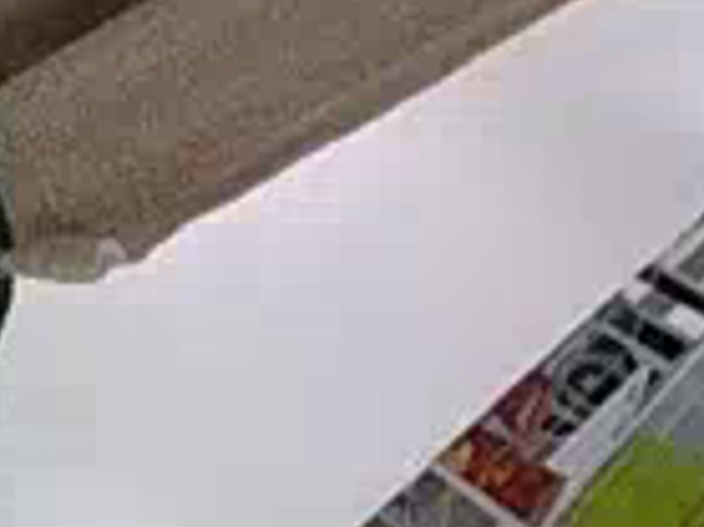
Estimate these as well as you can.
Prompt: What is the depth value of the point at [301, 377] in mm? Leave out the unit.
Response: 537

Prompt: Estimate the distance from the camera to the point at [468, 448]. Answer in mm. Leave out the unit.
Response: 1971

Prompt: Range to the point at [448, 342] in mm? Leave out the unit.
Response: 658

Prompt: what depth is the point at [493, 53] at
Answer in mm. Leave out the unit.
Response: 521

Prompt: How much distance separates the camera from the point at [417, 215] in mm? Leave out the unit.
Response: 544

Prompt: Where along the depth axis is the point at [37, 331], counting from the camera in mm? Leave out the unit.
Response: 376

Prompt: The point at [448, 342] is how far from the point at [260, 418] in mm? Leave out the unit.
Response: 168

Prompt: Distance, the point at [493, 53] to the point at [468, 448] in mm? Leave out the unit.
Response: 1519

